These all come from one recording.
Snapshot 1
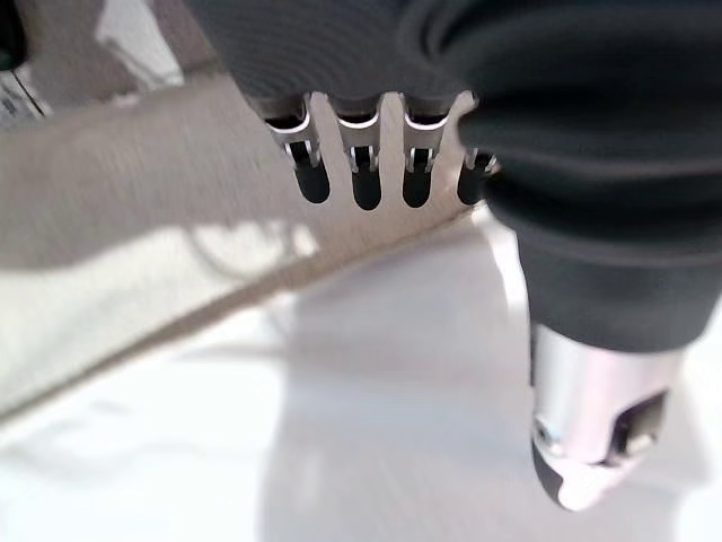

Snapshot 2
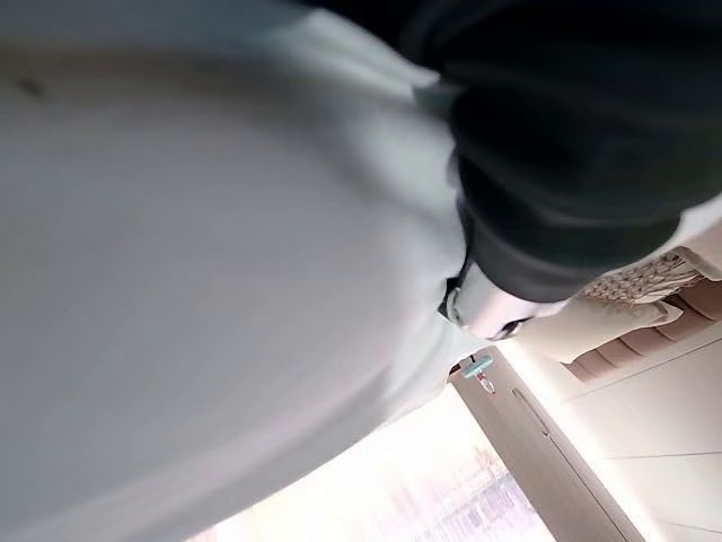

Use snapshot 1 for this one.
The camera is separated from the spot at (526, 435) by 8.8 inches.
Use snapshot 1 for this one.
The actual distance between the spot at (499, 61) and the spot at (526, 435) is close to 8.8 inches.
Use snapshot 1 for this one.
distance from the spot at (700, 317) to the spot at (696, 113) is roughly 1.8 inches
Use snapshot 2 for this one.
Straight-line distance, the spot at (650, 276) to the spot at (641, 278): 0.8 inches.
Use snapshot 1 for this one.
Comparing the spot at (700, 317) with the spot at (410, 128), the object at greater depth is the spot at (410, 128).
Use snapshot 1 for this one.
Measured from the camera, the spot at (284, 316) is 9.6 inches away.
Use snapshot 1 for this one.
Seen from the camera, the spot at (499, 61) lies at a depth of 2.3 inches.
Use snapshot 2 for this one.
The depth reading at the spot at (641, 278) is 39.1 inches.
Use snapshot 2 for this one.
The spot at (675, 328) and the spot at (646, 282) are 9.4 inches apart.
